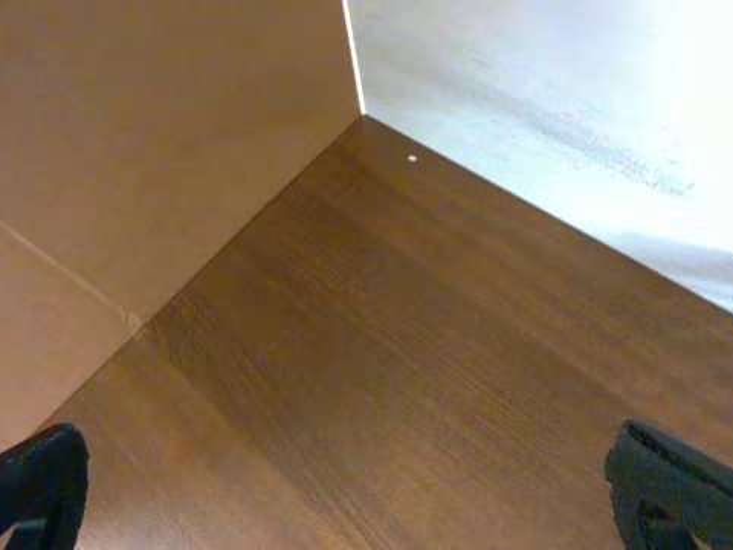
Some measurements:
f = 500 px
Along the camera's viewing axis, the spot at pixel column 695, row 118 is forty centimetres out.
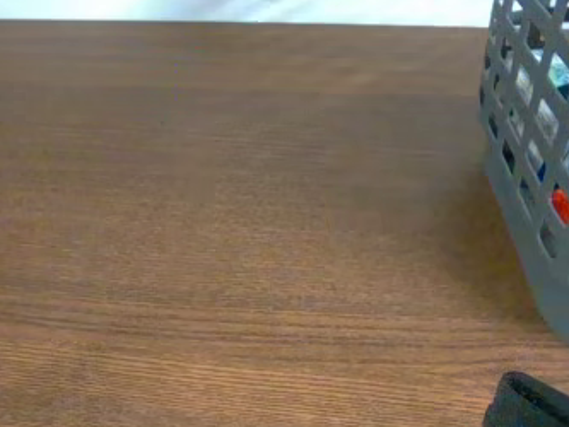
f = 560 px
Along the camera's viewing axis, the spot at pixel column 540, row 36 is twenty-nine centimetres out.
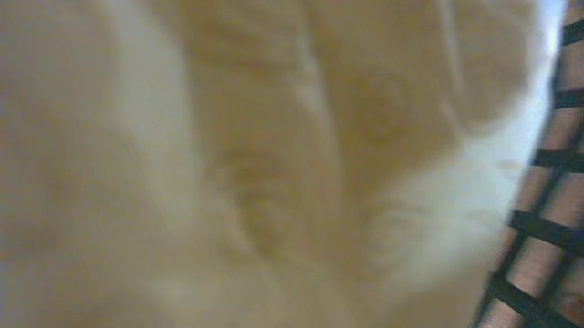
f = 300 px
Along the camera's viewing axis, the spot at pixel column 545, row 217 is fourteen centimetres out.
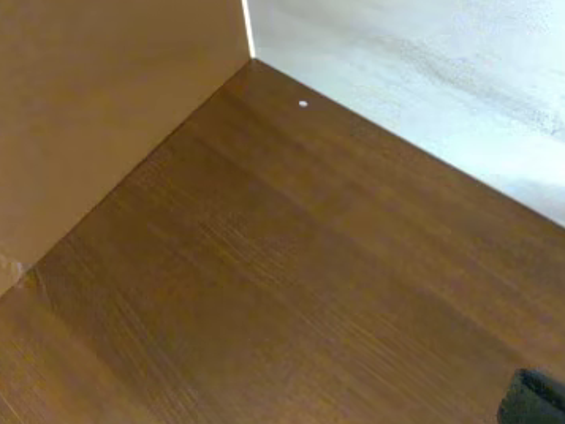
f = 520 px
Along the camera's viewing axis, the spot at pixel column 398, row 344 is fifty-two centimetres out.
